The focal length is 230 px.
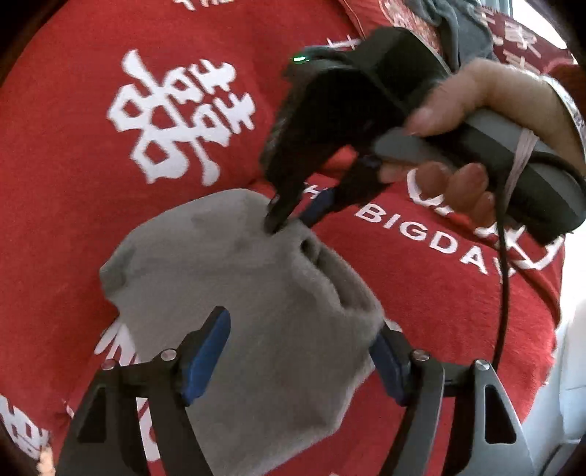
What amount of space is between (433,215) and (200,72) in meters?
0.35

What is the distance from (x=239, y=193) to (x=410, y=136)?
0.19 meters

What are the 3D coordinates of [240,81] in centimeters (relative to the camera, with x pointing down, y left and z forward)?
(-23.5, 7.6, 24.9)

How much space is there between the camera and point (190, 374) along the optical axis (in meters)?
0.07

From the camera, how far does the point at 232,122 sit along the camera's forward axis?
0.835 feet

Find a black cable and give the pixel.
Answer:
[505,275]

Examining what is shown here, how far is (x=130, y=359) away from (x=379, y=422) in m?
0.31

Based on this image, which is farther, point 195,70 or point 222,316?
point 195,70

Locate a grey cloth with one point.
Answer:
[461, 26]

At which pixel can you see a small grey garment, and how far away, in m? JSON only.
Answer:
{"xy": [234, 293], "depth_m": 0.184}

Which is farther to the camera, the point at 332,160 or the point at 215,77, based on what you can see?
the point at 332,160

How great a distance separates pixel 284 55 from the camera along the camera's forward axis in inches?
10.22

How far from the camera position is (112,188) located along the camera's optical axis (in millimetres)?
179

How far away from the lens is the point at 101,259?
19.7cm

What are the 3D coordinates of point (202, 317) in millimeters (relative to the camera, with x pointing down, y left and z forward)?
(60, 81, 181)

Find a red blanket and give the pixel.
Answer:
(73, 182)

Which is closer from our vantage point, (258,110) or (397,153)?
(397,153)

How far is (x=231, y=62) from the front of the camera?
0.749 ft

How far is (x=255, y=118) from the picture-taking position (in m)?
0.28

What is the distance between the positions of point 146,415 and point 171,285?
168 millimetres

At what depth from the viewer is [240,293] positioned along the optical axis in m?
0.18
